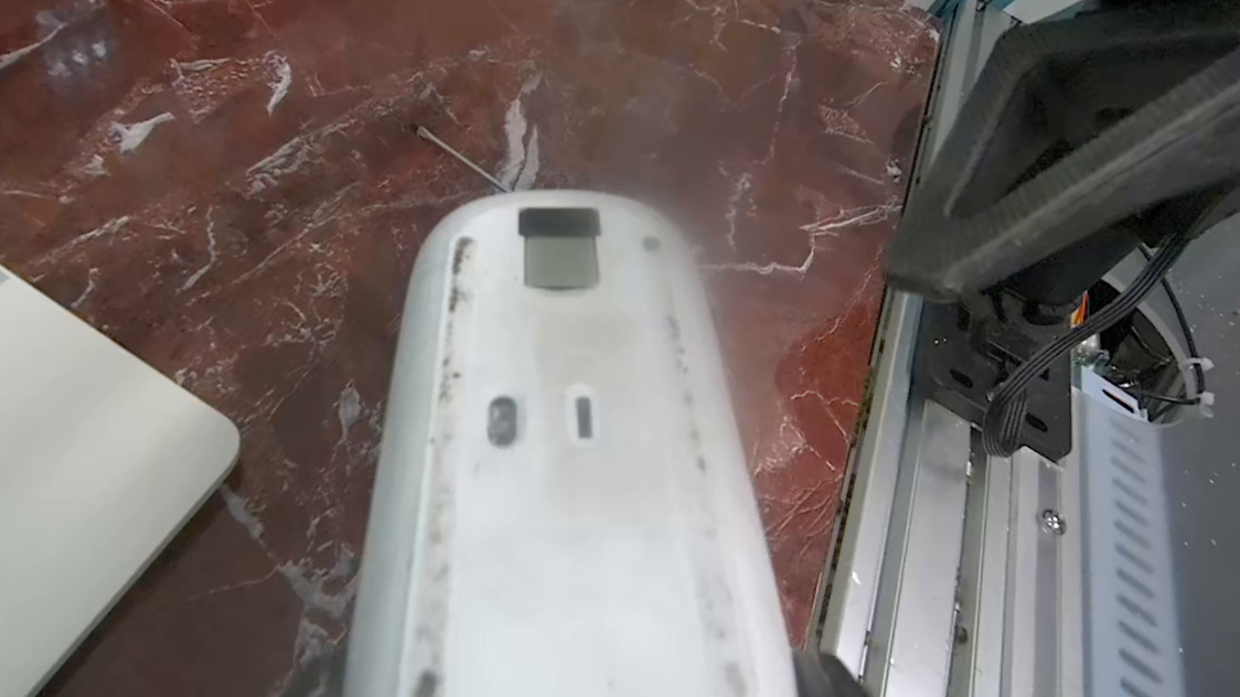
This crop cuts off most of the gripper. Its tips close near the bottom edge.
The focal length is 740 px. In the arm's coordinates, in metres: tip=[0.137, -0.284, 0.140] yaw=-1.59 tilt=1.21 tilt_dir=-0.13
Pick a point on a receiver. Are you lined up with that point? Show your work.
Receiver: at (557, 253)
Where the gripper would land if lowered vertically: (571, 681)
Gap right in the picture ≈ -0.004 m
Gap up in the picture ≈ 0.061 m
Picture right, in the arm's axes = (cos(yaw), sin(yaw)) = (cos(-1.59), sin(-1.59)) = (-0.019, -1.000)
Picture up, in the arm's axes = (-sin(yaw), cos(yaw)) = (1.000, -0.019)
Move = gap right · picture right + gap up · picture up = -0.004 · (-0.019, -1.000) + 0.061 · (1.000, -0.019) = (0.061, 0.003) m
Goal = tip + move = (0.137, -0.284) + (0.061, 0.003) = (0.198, -0.281) m
Distance to move = √(0.061² + 0.003²) = 0.061 m
Lined up (within 0.02 m)? 0.061 ≥ 0.02, so no
